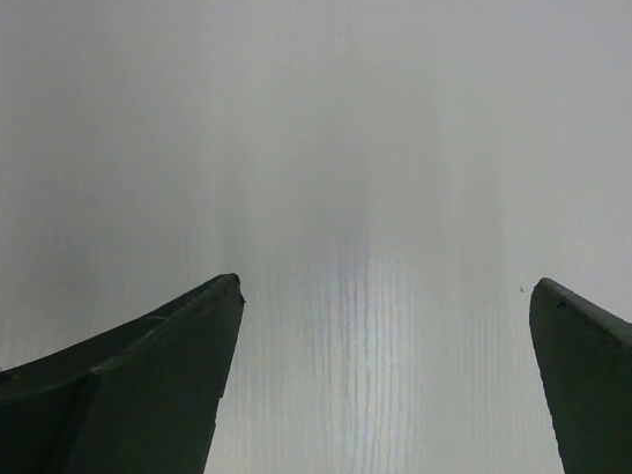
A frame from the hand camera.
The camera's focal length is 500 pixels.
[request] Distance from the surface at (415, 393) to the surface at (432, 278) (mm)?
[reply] 65 mm.
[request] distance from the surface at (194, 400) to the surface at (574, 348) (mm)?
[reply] 88 mm.
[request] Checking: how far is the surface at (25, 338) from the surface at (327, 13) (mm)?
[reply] 216 mm.
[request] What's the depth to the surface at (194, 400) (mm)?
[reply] 121 mm.
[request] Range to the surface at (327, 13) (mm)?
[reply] 278 mm.
